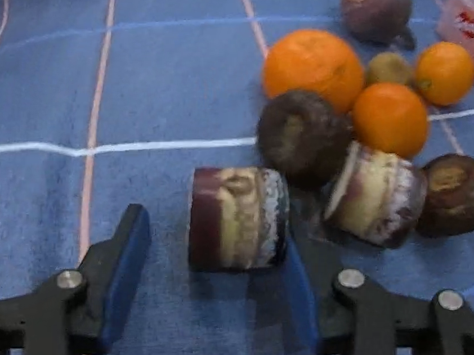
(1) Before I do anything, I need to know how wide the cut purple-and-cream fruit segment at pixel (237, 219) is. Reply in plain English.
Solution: 29 mm wide.
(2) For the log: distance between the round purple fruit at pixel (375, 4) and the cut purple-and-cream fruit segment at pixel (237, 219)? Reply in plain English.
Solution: Looks like 151 mm.
